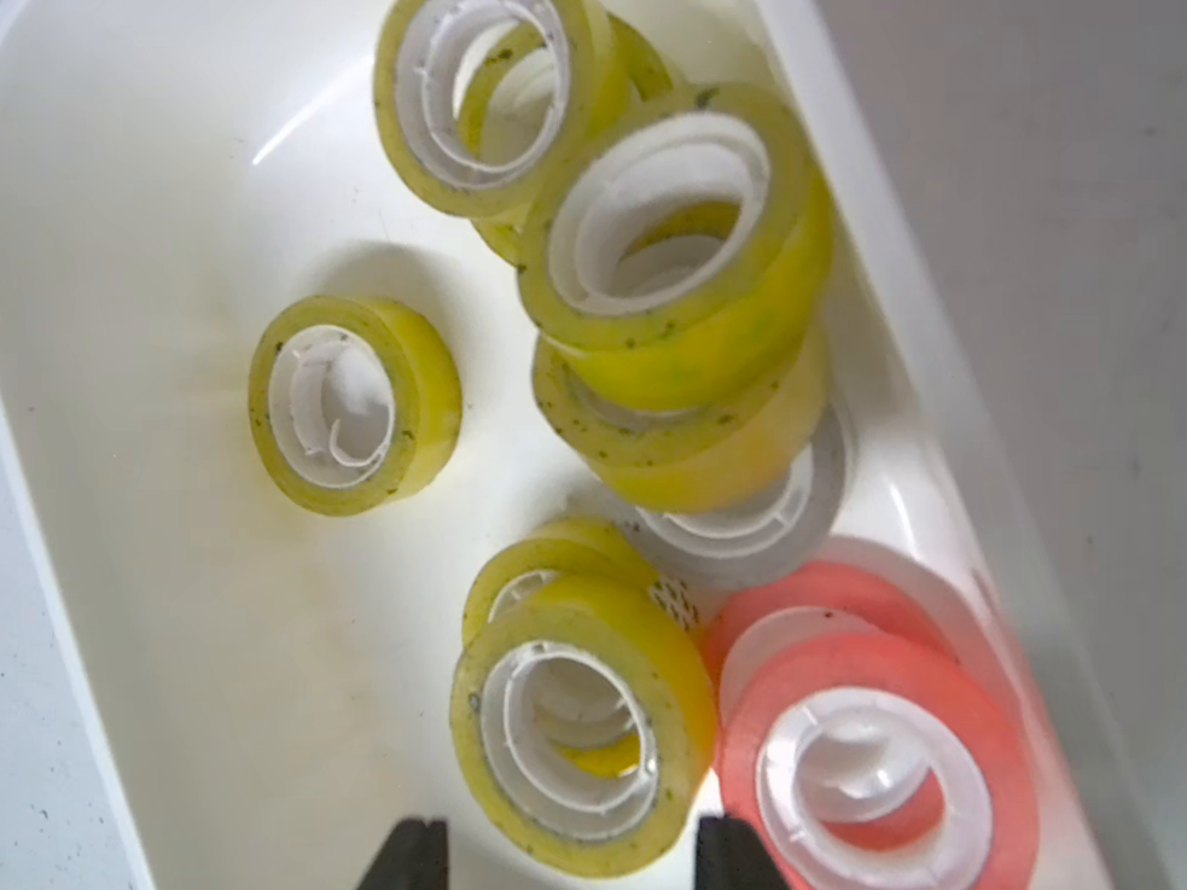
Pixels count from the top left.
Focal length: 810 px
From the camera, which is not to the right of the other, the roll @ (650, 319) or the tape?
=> the tape
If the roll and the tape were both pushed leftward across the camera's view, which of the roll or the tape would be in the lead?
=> the tape
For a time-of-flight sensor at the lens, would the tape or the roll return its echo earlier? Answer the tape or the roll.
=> the roll
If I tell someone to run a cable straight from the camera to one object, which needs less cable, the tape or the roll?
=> the roll
